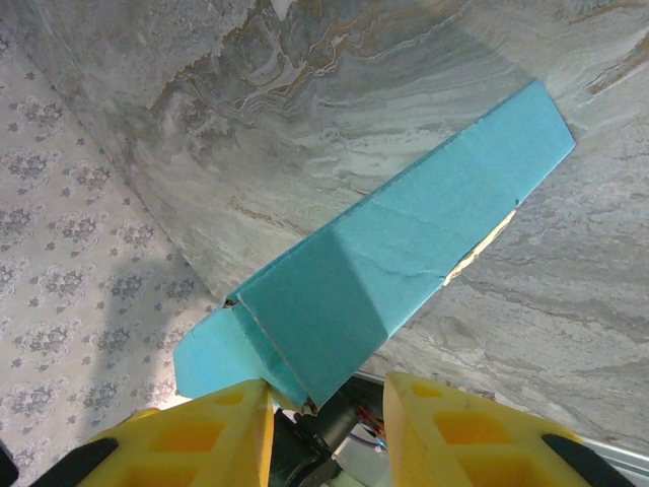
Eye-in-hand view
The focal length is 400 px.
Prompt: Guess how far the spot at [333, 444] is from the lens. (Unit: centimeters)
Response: 43.5 cm

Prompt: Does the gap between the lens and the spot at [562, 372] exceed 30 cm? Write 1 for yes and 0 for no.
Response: 0

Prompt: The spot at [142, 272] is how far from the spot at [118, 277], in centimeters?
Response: 3.8 cm

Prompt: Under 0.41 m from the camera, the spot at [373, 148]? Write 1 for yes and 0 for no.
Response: 1

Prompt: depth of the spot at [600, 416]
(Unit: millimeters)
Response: 213 mm

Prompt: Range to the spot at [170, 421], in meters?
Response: 0.071 m

